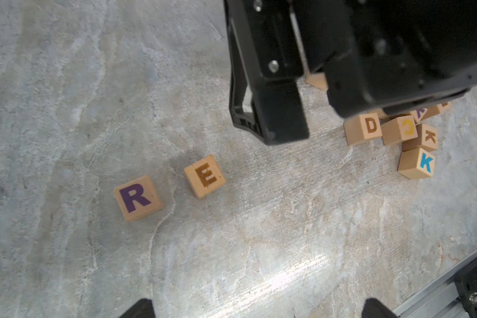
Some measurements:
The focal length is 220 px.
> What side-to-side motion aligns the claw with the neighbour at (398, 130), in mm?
Best guess: 185mm to the right.
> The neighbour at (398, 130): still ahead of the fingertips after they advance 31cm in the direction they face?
no
